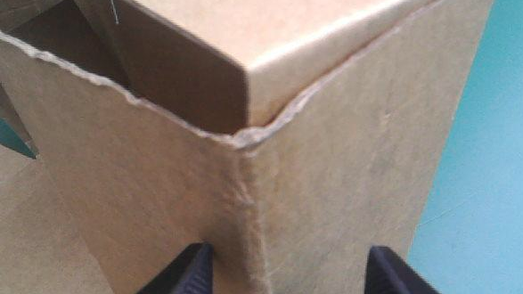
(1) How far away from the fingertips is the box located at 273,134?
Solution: My estimate: 5.0 cm.
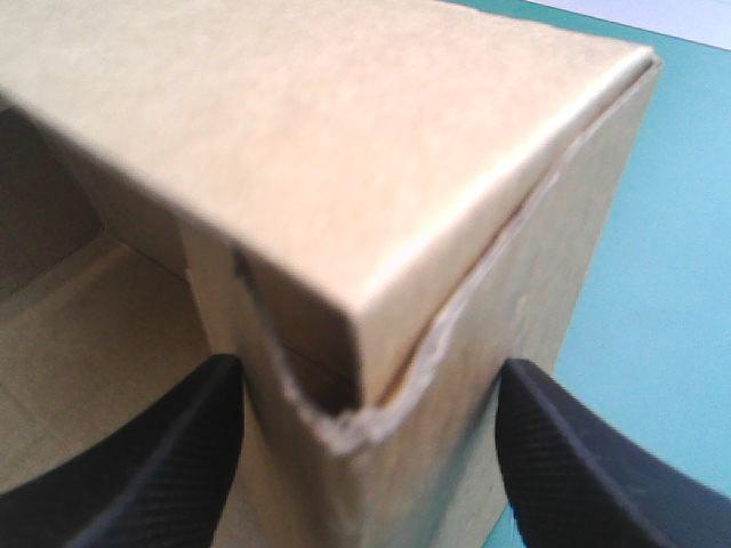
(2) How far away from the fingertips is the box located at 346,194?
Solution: My estimate: 5.5 cm.
